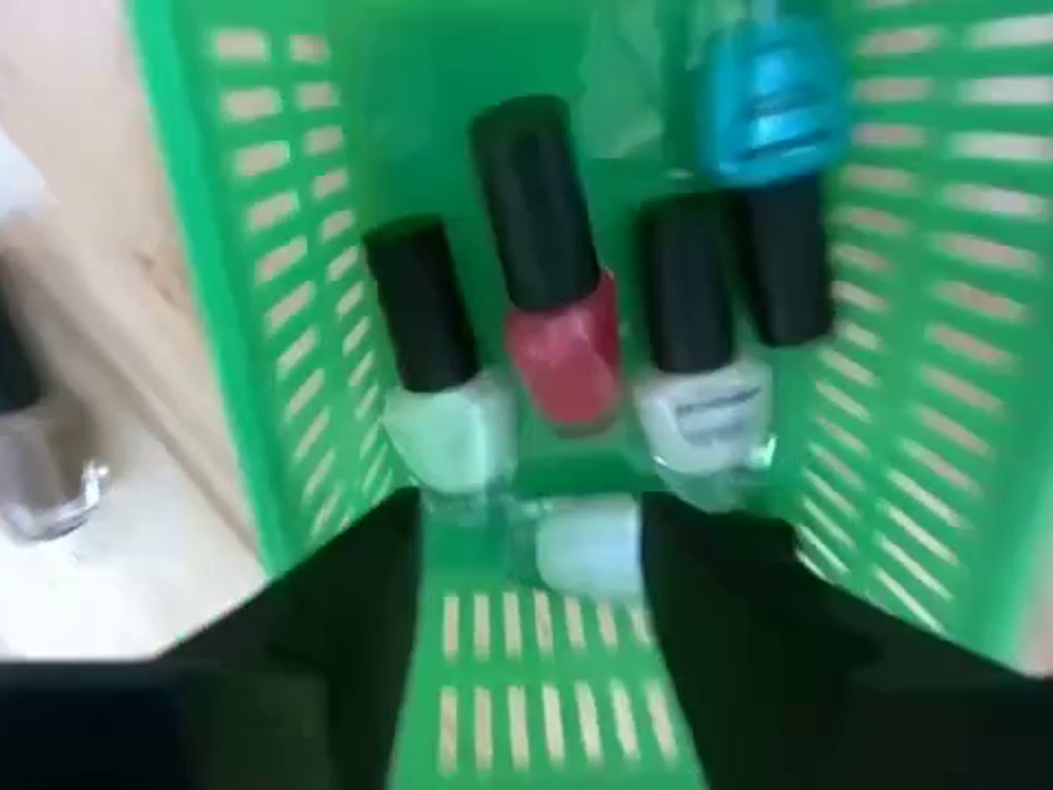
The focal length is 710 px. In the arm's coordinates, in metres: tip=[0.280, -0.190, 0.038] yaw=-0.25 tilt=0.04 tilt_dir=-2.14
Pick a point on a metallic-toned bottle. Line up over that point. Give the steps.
Metallic-toned bottle: pixel (18, 435)
Going straight down, the gripper lands at: (523, 428)
Gap right in the picture ≈ -0.103 m
Gap up in the picture ≈ -0.004 m
Picture right, in the arm's axes = (cos(yaw), sin(yaw)) = (cos(-0.25), sin(-0.25)) = (0.969, -0.247)
Picture up, in the arm's axes = (-sin(yaw), cos(yaw)) = (0.247, 0.969)
Move = gap right · picture right + gap up · picture up = -0.103 · (0.969, -0.247) + (-0.004) · (0.247, 0.969) = (-0.101, 0.022) m
Goal = tip + move = (0.280, -0.190) + (-0.101, 0.022) = (0.179, -0.168) m
Length of the move = √((-0.101)² + 0.022²) = 0.103 m
Lined up already (within 0.02 m)? 0.103 ≥ 0.02, so no
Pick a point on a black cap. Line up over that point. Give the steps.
Black cap: pixel (531, 183)
Going straight down, the gripper lands at: (523, 428)
Gap right in the picture ≈ -0.001 m
Gap up in the picture ≈ 0.047 m
Picture right, in the arm's axes = (cos(yaw), sin(yaw)) = (cos(-0.25), sin(-0.25)) = (0.969, -0.247)
Picture up, in the arm's axes = (-sin(yaw), cos(yaw)) = (0.247, 0.969)
Move = gap right · picture right + gap up · picture up = -0.001 · (0.969, -0.247) + 0.047 · (0.247, 0.969) = (0.011, 0.046) m
Goal = tip + move = (0.280, -0.190) + (0.011, 0.046) = (0.291, -0.144) m
Length of the move = √(0.011² + 0.046²) = 0.047 m
Lined up already (within 0.02 m)? 0.047 ≥ 0.02, so no
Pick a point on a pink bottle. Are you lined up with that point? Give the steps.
Pink bottle: pixel (560, 325)
Going straight down, the gripper lands at: (523, 428)
Gap right in the picture ≈ 0.005 m
Gap up in the picture ≈ 0.023 m
Picture right, in the arm's axes = (cos(yaw), sin(yaw)) = (cos(-0.25), sin(-0.25)) = (0.969, -0.247)
Picture up, in the arm's axes = (-sin(yaw), cos(yaw)) = (0.247, 0.969)
Move = gap right · picture right + gap up · picture up = 0.005 · (0.969, -0.247) + 0.023 · (0.247, 0.969) = (0.011, 0.021) m
Goal = tip + move = (0.280, -0.190) + (0.011, 0.021) = (0.291, -0.169) m
Length of the move = √(0.011² + 0.021²) = 0.024 m
Lined up (within 0.02 m)? 0.024 ≥ 0.02, so no
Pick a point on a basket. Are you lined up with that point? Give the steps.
Basket: pixel (983, 187)
Going straight down, the gripper lands at: (523, 428)
Gap right in the picture ≈ 0.062 m
Gap up in the picture ≈ 0.048 m
Picture right, in the arm's axes = (cos(yaw), sin(yaw)) = (cos(-0.25), sin(-0.25)) = (0.969, -0.247)
Picture up, in the arm's axes = (-sin(yaw), cos(yaw)) = (0.247, 0.969)
Move = gap right · picture right + gap up · picture up = 0.062 · (0.969, -0.247) + 0.048 · (0.247, 0.969) = (0.072, 0.031) m
Goal = tip + move = (0.280, -0.190) + (0.072, 0.031) = (0.352, -0.159) m
Length of the move = √(0.072² + 0.031²) = 0.078 m
Lined up (within 0.02 m)? 0.078 ≥ 0.02, so no
